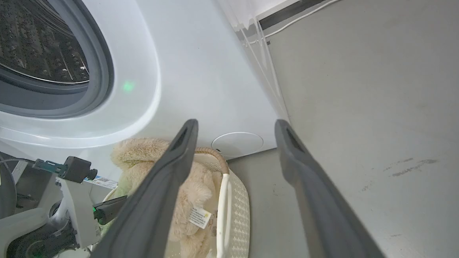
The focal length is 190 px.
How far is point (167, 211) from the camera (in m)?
0.066
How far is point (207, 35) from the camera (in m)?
0.219
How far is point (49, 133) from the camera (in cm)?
39.8
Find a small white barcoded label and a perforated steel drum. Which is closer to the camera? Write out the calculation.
Small white barcoded label: at (200, 215), depth ≈ 36.0 cm
Perforated steel drum: at (30, 32), depth ≈ 42.4 cm
Compare the depths: 36.0 < 42.4
Answer: small white barcoded label
